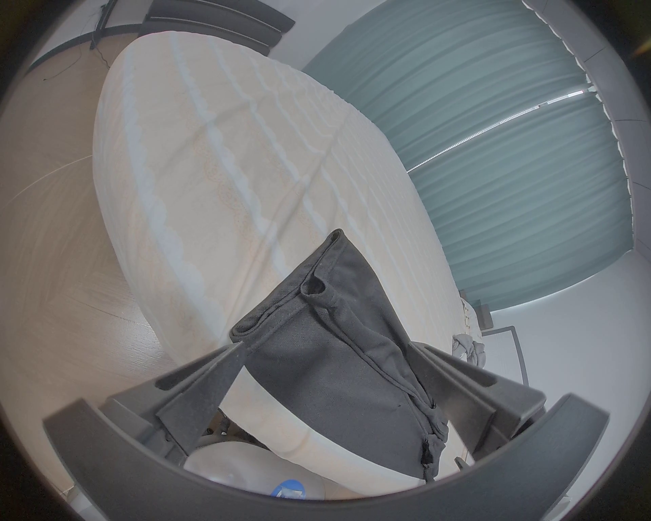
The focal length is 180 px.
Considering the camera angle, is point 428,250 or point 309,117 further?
point 428,250

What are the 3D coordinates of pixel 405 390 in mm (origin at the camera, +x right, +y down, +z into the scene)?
(124, 196, 215)

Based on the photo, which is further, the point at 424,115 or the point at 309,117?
the point at 424,115

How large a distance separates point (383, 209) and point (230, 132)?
1.117 feet

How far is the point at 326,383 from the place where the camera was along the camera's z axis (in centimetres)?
14.0

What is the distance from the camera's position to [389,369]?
19.8cm

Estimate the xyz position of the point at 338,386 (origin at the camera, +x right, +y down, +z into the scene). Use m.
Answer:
(0.014, 0.121, 0.147)

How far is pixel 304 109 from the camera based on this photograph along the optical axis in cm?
29.2

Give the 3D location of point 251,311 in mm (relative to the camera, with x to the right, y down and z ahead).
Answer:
(-54, 37, 122)

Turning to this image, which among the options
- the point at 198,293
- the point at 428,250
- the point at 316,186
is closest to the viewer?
the point at 198,293

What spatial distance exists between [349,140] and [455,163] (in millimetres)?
1304

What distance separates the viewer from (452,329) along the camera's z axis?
2.149 feet

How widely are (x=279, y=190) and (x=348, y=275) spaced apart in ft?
0.39

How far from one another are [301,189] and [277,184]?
0.03 meters

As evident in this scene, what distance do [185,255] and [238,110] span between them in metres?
0.20

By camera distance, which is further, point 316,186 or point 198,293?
point 316,186

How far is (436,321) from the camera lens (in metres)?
0.47

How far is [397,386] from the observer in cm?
20.5

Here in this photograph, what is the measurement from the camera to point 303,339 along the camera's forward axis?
14.0 cm

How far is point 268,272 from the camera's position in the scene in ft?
0.47

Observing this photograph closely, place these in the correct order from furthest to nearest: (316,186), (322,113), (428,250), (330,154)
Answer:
1. (428,250)
2. (322,113)
3. (330,154)
4. (316,186)

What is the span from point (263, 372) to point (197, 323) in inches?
2.29

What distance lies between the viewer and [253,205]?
0.487ft
